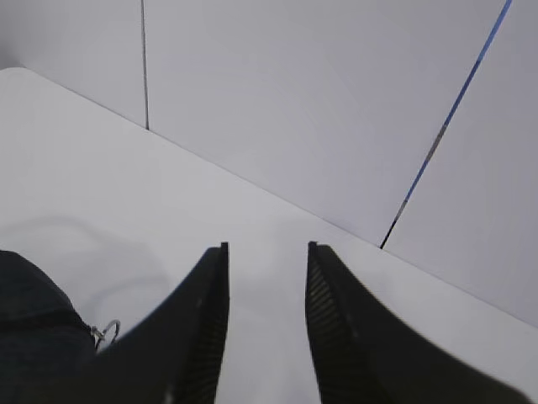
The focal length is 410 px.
How close are the fingertips to the lunch bag @ (34, 329), distance-wise, in cm? Leave out the unit. Answer: 17.2
